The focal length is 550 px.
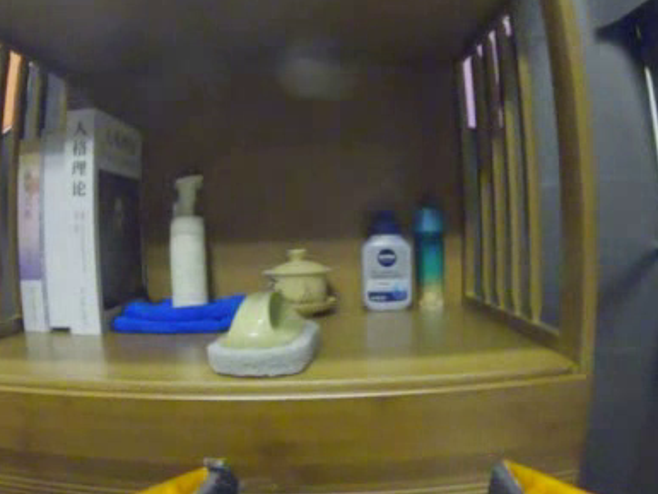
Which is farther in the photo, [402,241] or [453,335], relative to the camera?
[402,241]

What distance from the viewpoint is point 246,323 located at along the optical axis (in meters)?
0.387

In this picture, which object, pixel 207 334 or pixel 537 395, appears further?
pixel 207 334

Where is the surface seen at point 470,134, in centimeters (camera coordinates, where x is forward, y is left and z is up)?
(65.4, -17.4, 16.1)

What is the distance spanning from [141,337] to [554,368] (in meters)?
0.384

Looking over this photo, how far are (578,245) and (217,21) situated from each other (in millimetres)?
424

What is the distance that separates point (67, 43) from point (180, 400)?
1.535 feet

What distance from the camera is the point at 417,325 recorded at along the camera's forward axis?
0.559 metres

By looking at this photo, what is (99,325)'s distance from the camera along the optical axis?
0.531m

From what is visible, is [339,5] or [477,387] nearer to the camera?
[477,387]

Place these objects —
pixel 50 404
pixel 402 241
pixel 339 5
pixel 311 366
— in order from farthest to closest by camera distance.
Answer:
pixel 402 241, pixel 339 5, pixel 311 366, pixel 50 404

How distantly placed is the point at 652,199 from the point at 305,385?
83.0cm

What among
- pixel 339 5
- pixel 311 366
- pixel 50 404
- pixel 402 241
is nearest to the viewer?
pixel 50 404

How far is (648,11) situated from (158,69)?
928 millimetres

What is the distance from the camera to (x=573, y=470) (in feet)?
1.123

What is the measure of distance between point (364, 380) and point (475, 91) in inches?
15.92

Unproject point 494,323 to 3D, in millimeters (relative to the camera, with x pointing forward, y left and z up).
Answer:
(539, -168, -90)

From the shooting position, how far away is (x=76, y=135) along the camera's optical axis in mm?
525

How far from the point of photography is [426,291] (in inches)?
26.50

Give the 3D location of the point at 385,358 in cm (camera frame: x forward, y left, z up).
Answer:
(42.3, -4.4, -10.0)

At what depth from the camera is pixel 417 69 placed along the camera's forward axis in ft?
2.240

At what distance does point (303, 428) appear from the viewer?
13.29 inches

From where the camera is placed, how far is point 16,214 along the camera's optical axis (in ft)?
1.739
